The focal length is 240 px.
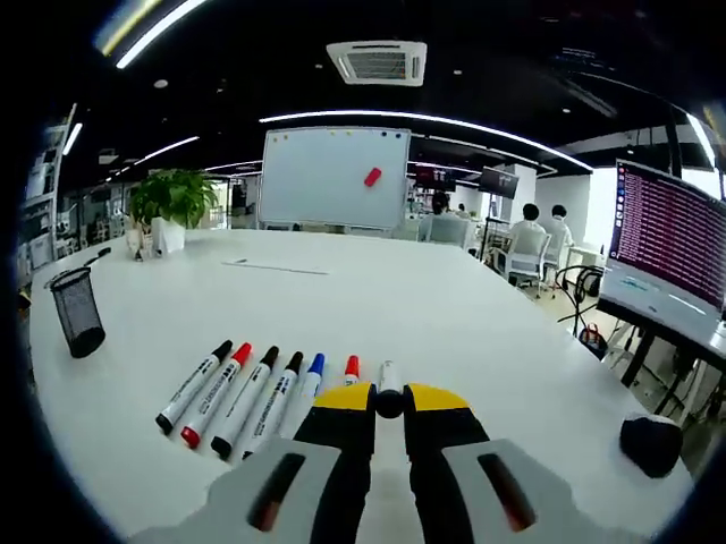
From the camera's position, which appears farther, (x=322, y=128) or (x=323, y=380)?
(x=322, y=128)

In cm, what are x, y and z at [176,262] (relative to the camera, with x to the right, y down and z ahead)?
(-57.8, -4.1, 49.2)

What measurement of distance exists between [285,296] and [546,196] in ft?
22.629

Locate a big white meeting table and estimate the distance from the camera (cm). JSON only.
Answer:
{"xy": [478, 330], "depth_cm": 32.0}

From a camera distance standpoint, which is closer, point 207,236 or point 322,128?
point 207,236

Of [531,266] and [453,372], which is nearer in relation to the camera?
[453,372]

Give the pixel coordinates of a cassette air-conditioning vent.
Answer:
(376, 61)

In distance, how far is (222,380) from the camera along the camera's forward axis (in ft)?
0.526

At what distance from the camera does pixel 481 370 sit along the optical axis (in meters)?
0.232

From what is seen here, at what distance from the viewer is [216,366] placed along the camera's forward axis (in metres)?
0.180

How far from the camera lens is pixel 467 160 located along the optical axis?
17.809 ft

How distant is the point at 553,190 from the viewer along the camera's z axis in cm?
471.3

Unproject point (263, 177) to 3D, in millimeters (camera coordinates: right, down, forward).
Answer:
(-729, -622, 1271)

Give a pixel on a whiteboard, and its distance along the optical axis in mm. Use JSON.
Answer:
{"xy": [335, 175], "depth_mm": 1253}

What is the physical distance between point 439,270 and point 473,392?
1.469 ft

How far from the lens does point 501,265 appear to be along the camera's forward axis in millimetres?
2557

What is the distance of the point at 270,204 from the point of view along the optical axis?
4.343 ft

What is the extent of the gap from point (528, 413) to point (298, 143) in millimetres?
1523

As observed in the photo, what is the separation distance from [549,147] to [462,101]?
2066 millimetres

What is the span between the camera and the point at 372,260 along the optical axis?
2.173ft
